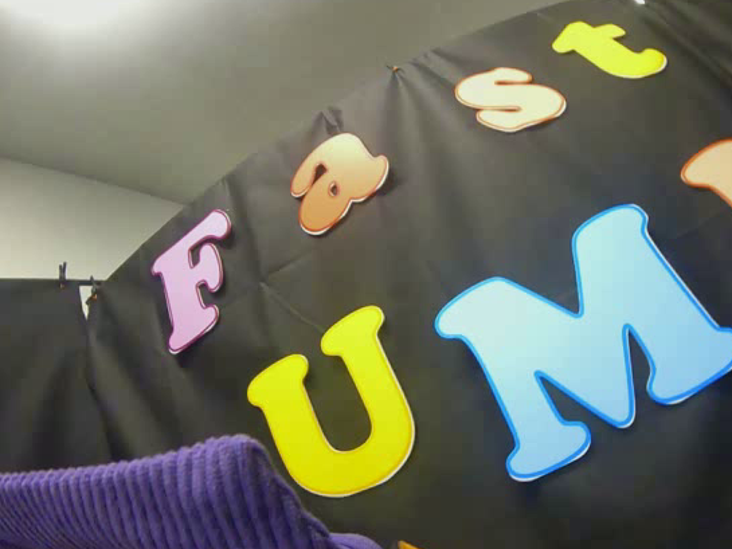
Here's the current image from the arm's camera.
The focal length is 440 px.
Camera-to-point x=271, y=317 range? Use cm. 80.2
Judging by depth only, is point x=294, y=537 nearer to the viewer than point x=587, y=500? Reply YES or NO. YES
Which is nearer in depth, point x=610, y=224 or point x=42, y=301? point x=610, y=224
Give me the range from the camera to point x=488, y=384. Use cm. 53.7
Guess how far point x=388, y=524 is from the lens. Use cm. 51.9
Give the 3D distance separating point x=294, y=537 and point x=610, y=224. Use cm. 59.2
